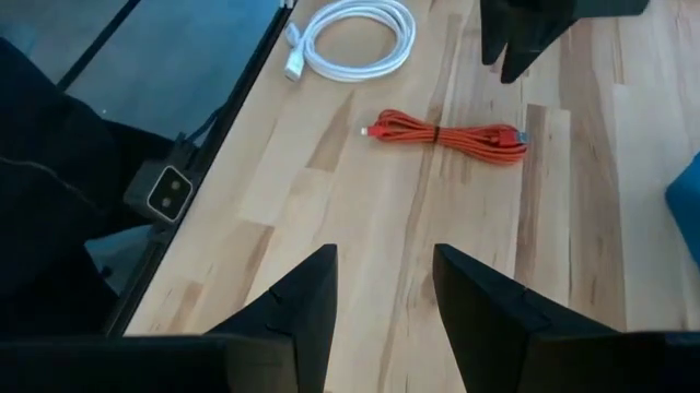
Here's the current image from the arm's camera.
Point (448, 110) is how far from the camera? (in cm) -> 38.5 centimeters
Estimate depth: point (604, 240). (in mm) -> 309 millimeters
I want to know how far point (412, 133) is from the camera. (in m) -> 0.360 meters
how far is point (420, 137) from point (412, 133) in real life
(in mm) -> 9 millimeters
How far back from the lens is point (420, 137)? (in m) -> 0.362 meters
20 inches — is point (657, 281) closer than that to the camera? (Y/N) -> Y
